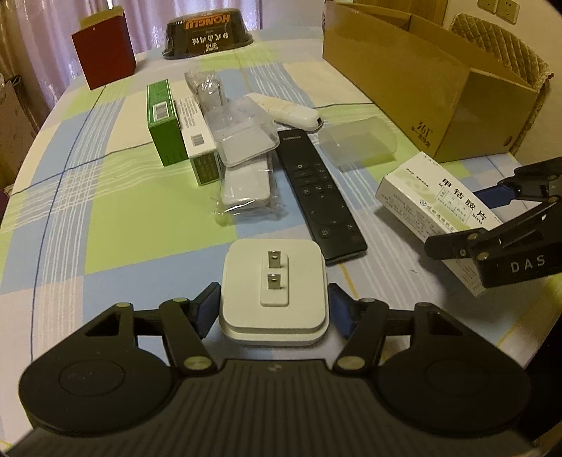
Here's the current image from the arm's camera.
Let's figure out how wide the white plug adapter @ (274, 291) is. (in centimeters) 5.6
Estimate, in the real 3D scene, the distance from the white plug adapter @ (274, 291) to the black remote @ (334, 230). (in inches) 3.4
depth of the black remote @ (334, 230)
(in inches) 7.8
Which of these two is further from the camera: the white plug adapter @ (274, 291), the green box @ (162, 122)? green box
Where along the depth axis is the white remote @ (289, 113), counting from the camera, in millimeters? 290
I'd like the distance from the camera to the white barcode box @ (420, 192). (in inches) 7.0
